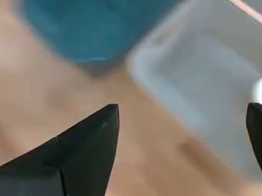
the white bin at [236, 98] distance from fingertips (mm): 243
